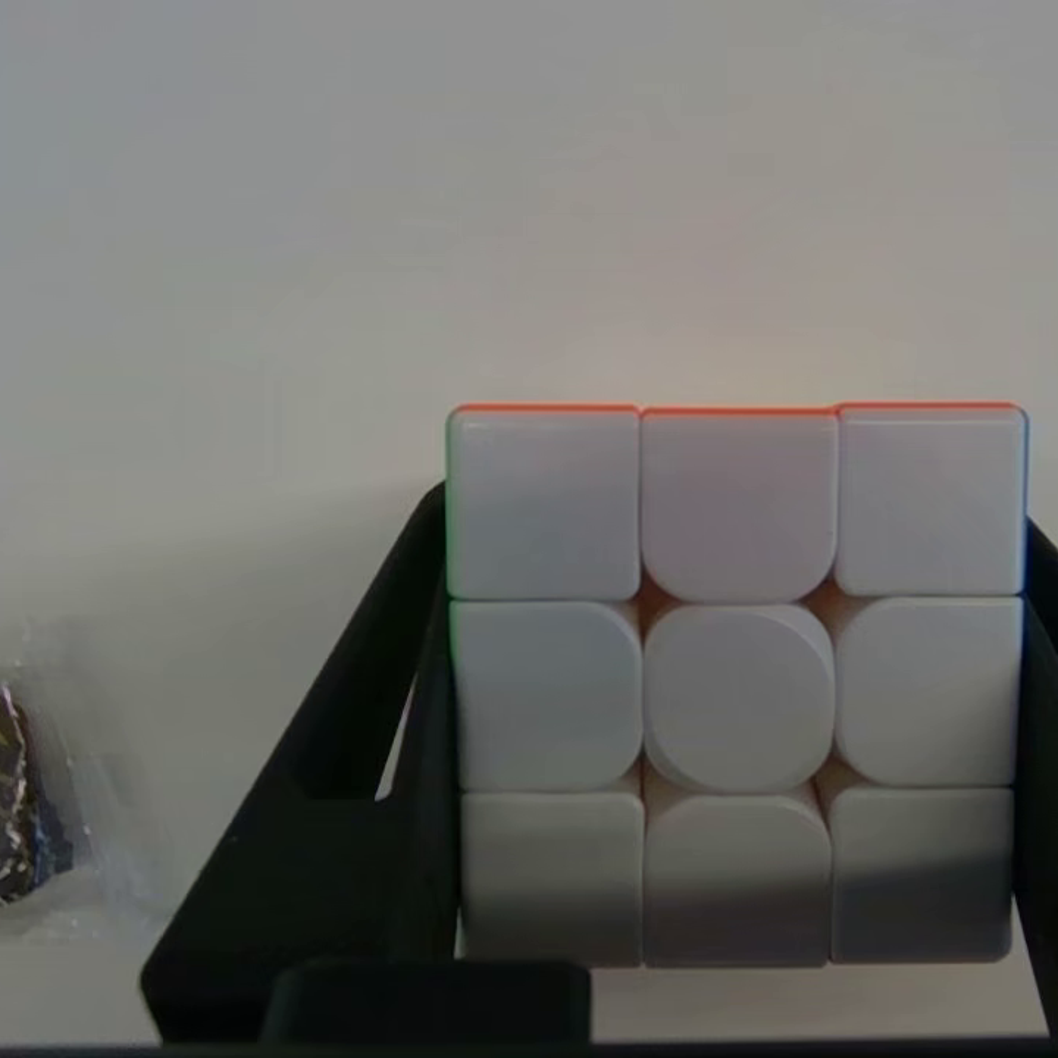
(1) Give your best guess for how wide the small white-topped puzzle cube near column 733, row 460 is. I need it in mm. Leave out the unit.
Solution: 20
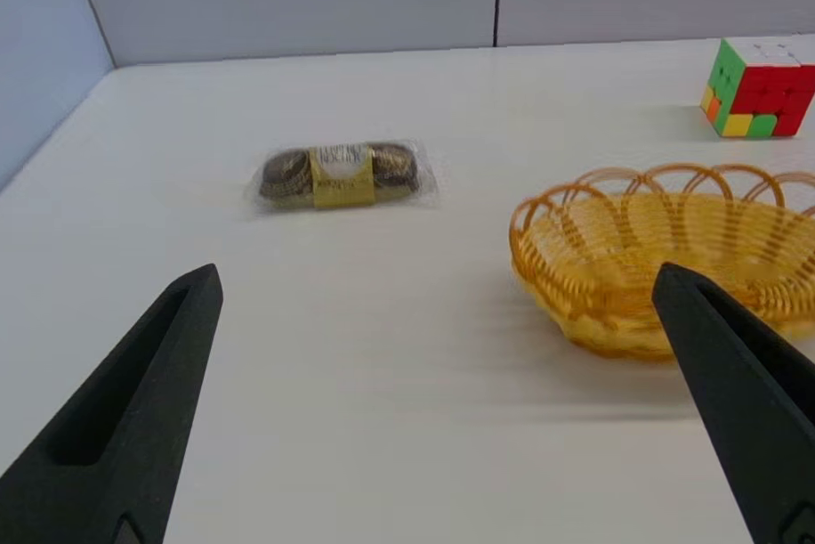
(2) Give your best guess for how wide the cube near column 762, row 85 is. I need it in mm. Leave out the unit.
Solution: 73
